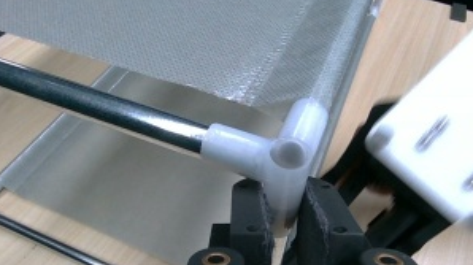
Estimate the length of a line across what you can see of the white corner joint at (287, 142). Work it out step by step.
Actual size ≈ 2.9 cm
Endpoints: (250, 177), (324, 108)
Size in the image = √((324 − 250)² + (177 − 108)²) = 101 px
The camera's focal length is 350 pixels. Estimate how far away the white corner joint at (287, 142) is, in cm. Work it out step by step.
Depth = focal length × actual size ÷ size in the image = 350 × 2.9 ÷ 101 = 10.0 cm
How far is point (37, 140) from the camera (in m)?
0.347
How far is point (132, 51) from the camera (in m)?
0.149
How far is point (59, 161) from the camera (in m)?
0.334
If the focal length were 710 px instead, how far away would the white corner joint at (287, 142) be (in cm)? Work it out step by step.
Depth = focal length × actual size ÷ size in the image = 710 × 2.9 ÷ 101 = 20.4 cm
